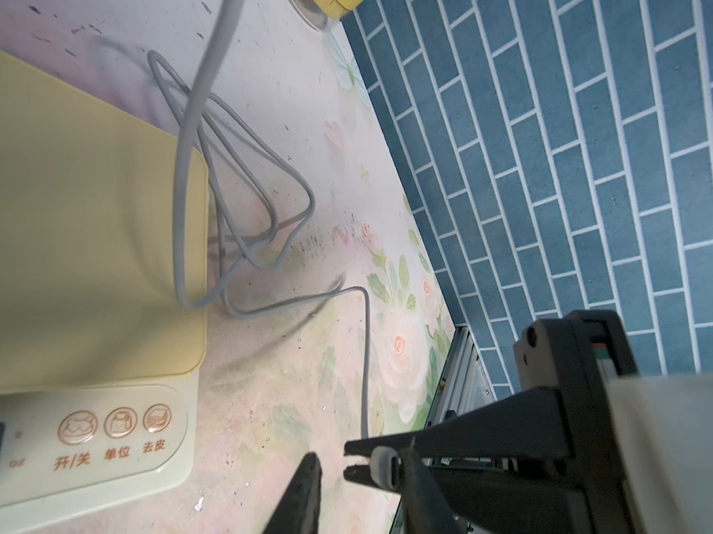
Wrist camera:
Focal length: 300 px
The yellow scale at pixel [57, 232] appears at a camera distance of 13.0 centimetres.
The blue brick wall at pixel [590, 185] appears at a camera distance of 45.4 centimetres.
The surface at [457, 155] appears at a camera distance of 51.8 centimetres.
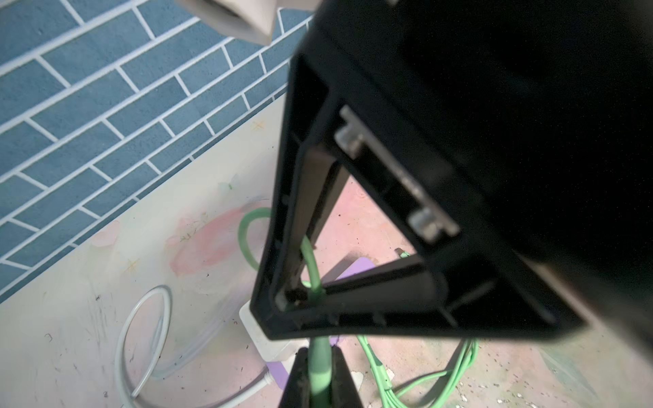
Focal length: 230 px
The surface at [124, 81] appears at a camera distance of 33.4 centimetres.
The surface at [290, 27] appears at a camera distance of 45.5 centimetres.
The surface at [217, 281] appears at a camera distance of 32.3 centimetres.
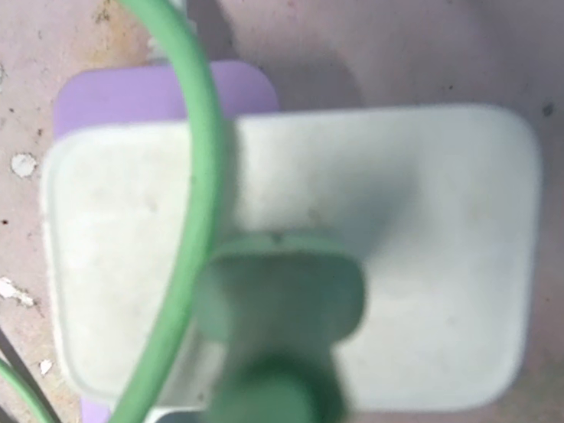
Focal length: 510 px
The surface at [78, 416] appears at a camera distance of 14.6 centimetres.
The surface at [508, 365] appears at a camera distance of 6.3 centimetres.
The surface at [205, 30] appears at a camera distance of 14.3 centimetres.
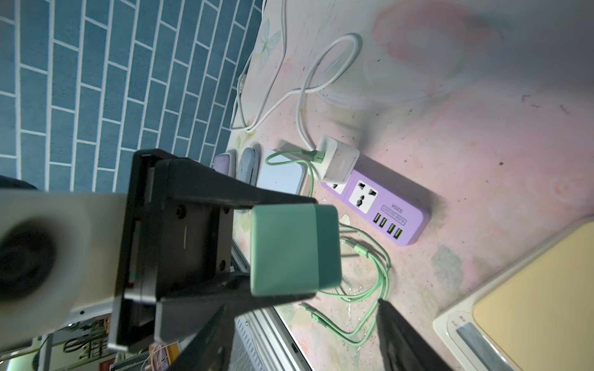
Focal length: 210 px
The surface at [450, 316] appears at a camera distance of 22.8 centimetres.
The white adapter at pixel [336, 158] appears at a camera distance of 27.3 centimetres.
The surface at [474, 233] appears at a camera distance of 23.1 centimetres.
